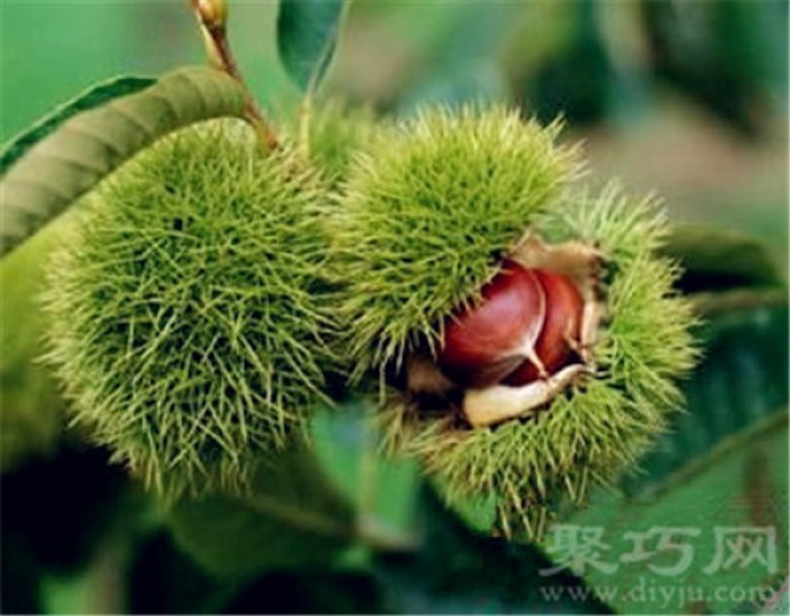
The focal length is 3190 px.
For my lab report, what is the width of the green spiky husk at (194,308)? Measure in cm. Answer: 7.2 centimetres
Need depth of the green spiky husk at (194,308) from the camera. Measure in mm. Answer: 602 millimetres
